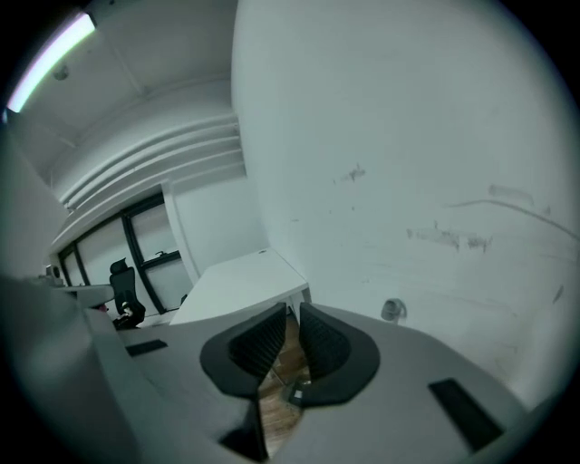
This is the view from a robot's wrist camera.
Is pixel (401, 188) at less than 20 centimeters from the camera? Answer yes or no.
Yes.
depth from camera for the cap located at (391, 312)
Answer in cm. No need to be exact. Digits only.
16
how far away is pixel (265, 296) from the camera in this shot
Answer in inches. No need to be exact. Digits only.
20
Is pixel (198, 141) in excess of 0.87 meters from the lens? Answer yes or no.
Yes.
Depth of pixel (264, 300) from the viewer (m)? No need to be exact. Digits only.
0.48
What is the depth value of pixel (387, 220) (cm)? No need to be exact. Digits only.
15
